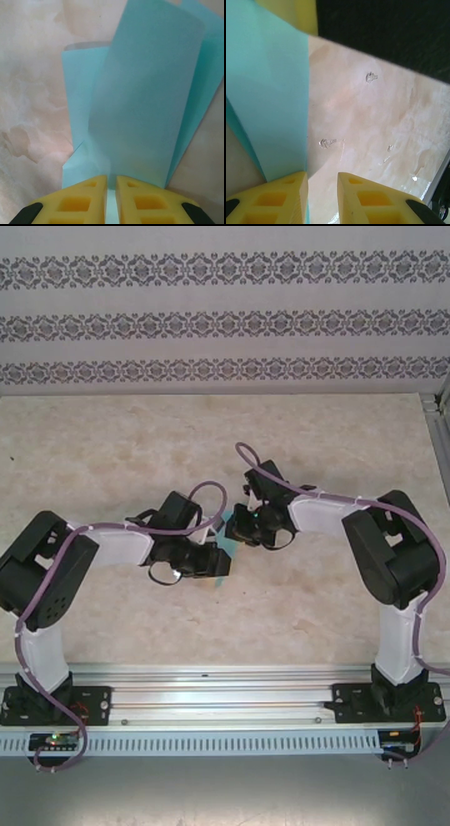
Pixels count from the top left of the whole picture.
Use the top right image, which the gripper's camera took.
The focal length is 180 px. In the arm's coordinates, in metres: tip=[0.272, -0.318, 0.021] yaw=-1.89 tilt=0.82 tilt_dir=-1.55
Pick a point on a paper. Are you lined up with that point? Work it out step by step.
Paper: at (272, 93)
Going straight down, the gripper lands at: (311, 174)
Gap right in the image ≈ -0.021 m
Gap up in the image ≈ 0.046 m
Image right, in the arm's axes = (cos(yaw), sin(yaw)) = (cos(-1.89), sin(-1.89)) = (-0.314, -0.949)
Image up, in the arm's axes = (-sin(yaw), cos(yaw)) = (0.949, -0.314)
Move = gap right × image right + gap up × image up = -0.021 × (-0.314, -0.949) + 0.046 × (0.949, -0.314) = (0.050, 0.005) m
New position = tip + move = (0.272, -0.318) + (0.050, 0.005) = (0.322, -0.313) m
Length of the move = √(0.050² + 0.005²) = 0.050 m
Lined up (within 0.02 m)? 0.050 ≥ 0.02, so no
